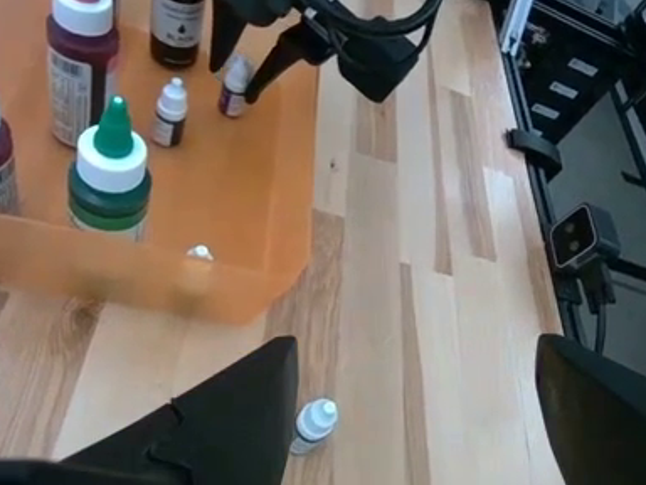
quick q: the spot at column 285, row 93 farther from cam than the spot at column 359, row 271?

yes

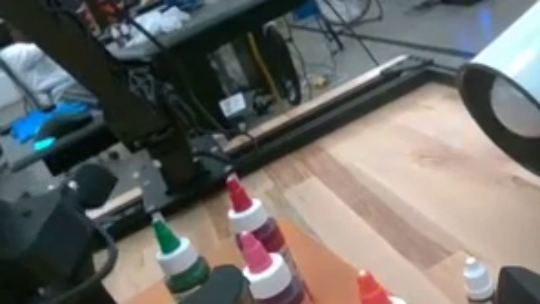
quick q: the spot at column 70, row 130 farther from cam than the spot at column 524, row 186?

yes

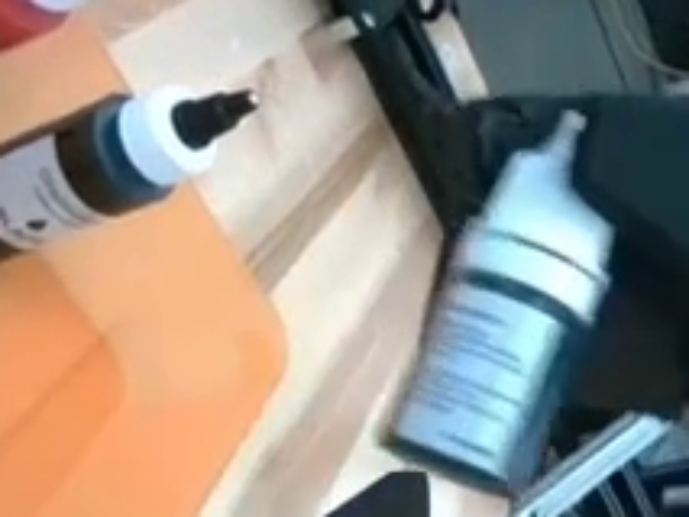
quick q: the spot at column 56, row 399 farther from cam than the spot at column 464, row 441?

yes

